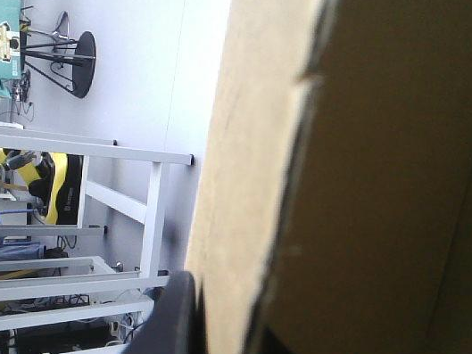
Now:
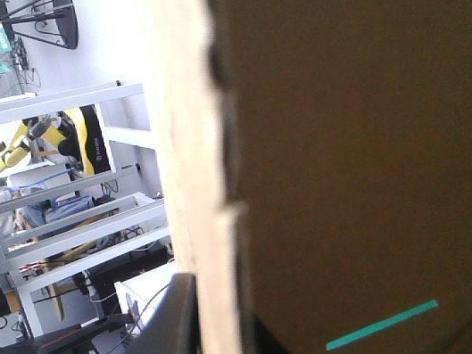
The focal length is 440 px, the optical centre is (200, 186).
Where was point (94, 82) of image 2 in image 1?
[89, 134]
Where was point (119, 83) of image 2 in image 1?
[115, 143]
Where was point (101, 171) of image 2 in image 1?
[64, 223]
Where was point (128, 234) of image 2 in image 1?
[72, 299]
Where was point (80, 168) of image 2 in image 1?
[44, 213]
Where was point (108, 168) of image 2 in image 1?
[74, 222]
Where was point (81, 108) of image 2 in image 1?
[68, 155]
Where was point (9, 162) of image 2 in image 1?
out of view
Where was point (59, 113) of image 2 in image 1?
[43, 153]
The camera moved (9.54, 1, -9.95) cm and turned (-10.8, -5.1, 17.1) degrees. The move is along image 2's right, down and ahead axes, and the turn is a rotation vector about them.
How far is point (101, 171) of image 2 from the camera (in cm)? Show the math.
Match in image 1: (64, 223)
Lens distortion: small
Without the rotation = (64, 223) rotated by (10.8, 5.1, -17.1) degrees = (110, 173)
Disparity in x = 110 − 101 = 9 px, too small to triangulate
Depth ≈ 334.7 cm
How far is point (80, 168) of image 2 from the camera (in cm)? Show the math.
Match in image 1: (44, 213)
Lens distortion: small
Without the rotation = (44, 213) rotated by (10.8, 5.1, -17.1) degrees = (89, 169)
Disparity in x = 89 − 80 = 9 px, too small to triangulate
Depth ≈ 351.8 cm
